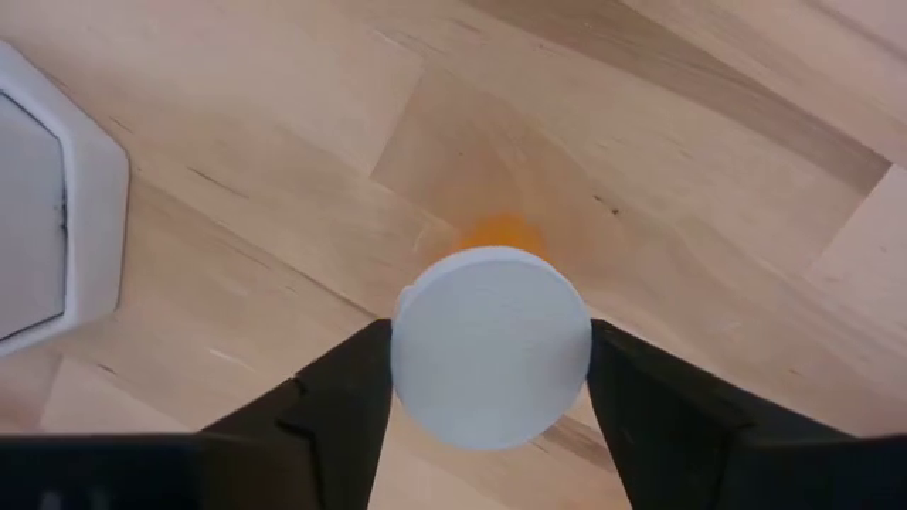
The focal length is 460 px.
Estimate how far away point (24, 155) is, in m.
0.145
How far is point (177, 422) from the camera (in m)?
0.202
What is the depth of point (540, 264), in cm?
9.9
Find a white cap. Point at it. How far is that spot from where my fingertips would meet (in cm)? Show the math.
Where the fingertips would meet: at (494, 336), depth ~ 10.9 cm
White cap: at (492, 326), depth ~ 9.9 cm
Forward = object depth - fingertip depth = 9.9 - 10.9 = -1.0 cm
Right of the fingertips ~ -0.1 cm
Down from the fingertips ~ -0.4 cm
Total distance = sqrt(forward**2 + right**2 + down**2) = sqrt((-1.0)**2 + (-0.1)**2 + (-0.4)**2) = 1.1 cm
